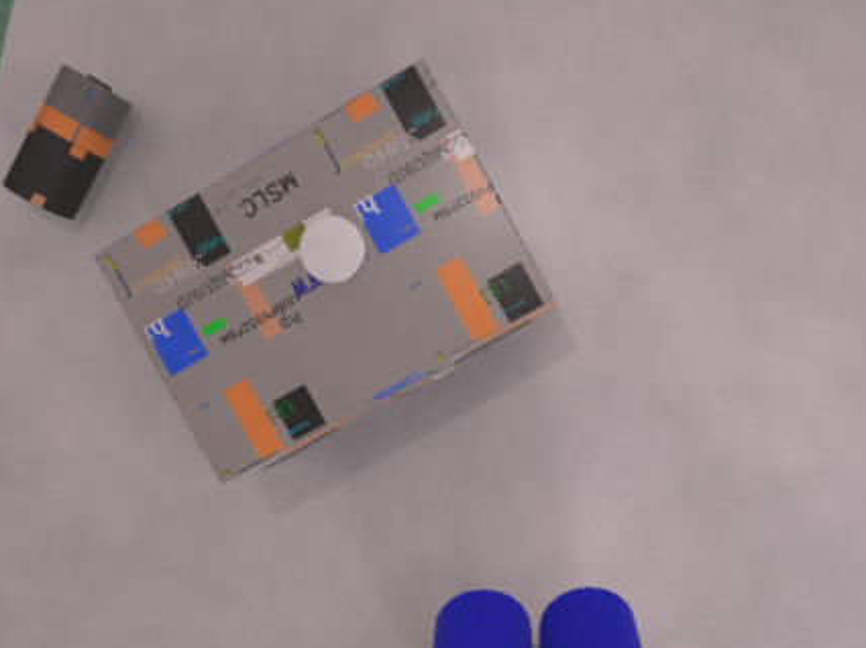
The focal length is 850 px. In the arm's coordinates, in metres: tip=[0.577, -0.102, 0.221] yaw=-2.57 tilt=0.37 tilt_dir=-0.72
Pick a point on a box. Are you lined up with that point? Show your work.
Box: pixel (304, 333)
Going straight down, the gripper lands at: (566, 468)
Offset right in the image: about -0.082 m
Offset up in the image: about 0.050 m
Image right, in the arm's axes = (cos(yaw), sin(yaw)) = (cos(-2.57), sin(-2.57)) = (-0.841, -0.541)
Image up, in the arm's axes = (-sin(yaw), cos(yaw)) = (0.541, -0.841)
Move = offset right * image right + offset up * image up = -0.082 * (-0.841, -0.541) + 0.050 * (0.541, -0.841) = (0.096, 0.002) m
Target = tip + move = (0.577, -0.102) + (0.096, 0.002) = (0.673, -0.100) m
Distance to move = sqrt(0.096^2 + 0.002^2) = 0.096 m
Lined up (within 0.02 m)? 0.096 >= 0.02, so no
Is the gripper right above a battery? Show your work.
Battery: pixel (68, 143)
Going straight down, the gripper lands at: (566, 468)
Offset right in the image: about -0.179 m
Offset up in the image: about 0.122 m
Image right, in the arm's axes = (cos(yaw), sin(yaw)) = (cos(-2.57), sin(-2.57)) = (-0.841, -0.541)
Image up, in the arm's axes = (-sin(yaw), cos(yaw)) = (0.541, -0.841)
Move = offset right * image right + offset up * image up = -0.179 * (-0.841, -0.541) + 0.122 * (0.541, -0.841) = (0.217, -0.006) m
Target = tip + move = (0.577, -0.102) + (0.217, -0.006) = (0.794, -0.108) m
Distance to move = sqrt(0.217^2 + (-0.006)^2) = 0.217 m
Lined up (within 0.02 m)? 0.217 >= 0.02, so no
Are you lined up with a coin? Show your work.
Coin: pixel (333, 249)
Going straight down, the gripper lands at: (566, 468)
Offset right in the image: about -0.072 m
Offset up in the image: about 0.077 m
Image right, in the arm's axes = (cos(yaw), sin(yaw)) = (cos(-2.57), sin(-2.57)) = (-0.841, -0.541)
Image up, in the arm's axes = (-sin(yaw), cos(yaw)) = (0.541, -0.841)
Move = offset right * image right + offset up * image up = -0.072 * (-0.841, -0.541) + 0.077 * (0.541, -0.841) = (0.102, -0.026) m
Target = tip + move = (0.577, -0.102) + (0.102, -0.026) = (0.679, -0.128) m
Distance to move = sqrt(0.102^2 + (-0.026)^2) = 0.105 m
Lined up (within 0.02 m)? 0.105 >= 0.02, so no
